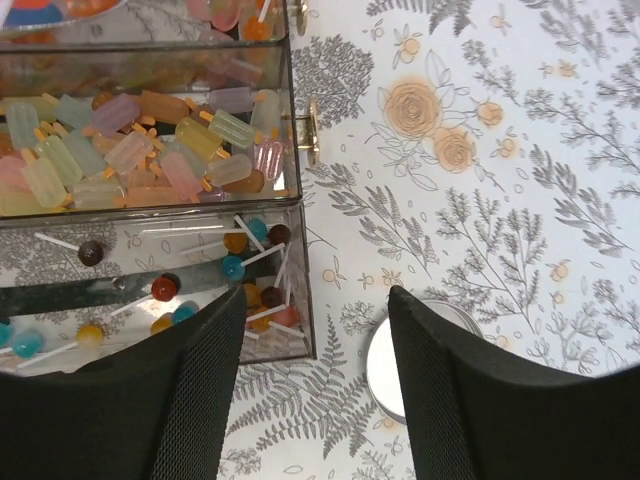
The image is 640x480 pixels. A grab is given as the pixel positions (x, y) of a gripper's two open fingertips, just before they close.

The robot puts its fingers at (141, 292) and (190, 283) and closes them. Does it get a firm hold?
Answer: Yes

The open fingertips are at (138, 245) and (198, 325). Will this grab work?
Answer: No

